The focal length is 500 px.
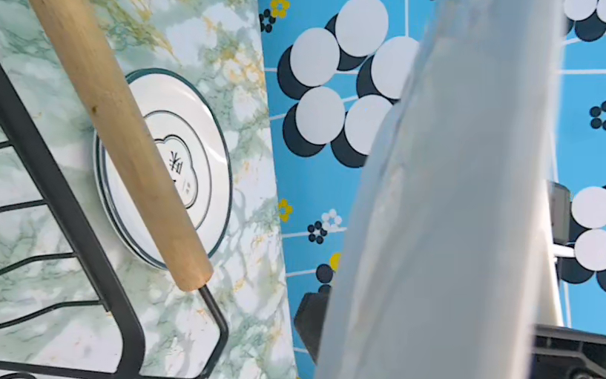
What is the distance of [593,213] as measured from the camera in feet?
1.940

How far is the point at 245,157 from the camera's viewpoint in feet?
2.129

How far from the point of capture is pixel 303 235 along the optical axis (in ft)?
2.473

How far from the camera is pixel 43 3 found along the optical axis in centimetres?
17.9

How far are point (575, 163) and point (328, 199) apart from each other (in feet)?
1.069

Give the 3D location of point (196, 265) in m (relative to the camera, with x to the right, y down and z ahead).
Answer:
(-0.048, 0.033, 0.227)

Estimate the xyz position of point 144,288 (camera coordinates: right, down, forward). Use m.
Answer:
(-0.146, 0.087, 0.463)

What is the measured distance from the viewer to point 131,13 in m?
0.495

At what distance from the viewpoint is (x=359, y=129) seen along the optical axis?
71.8 centimetres

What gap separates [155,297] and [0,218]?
0.160 m

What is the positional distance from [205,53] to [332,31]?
0.216 metres

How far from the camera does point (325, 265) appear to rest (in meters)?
0.738

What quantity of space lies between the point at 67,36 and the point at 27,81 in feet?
0.782

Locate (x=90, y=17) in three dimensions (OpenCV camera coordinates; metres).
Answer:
(-0.076, -0.057, 0.188)

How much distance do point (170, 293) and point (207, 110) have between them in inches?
7.47

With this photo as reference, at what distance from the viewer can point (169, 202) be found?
0.708ft

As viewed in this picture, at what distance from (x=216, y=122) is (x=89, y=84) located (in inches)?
15.06

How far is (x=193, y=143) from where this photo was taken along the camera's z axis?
53.6 cm
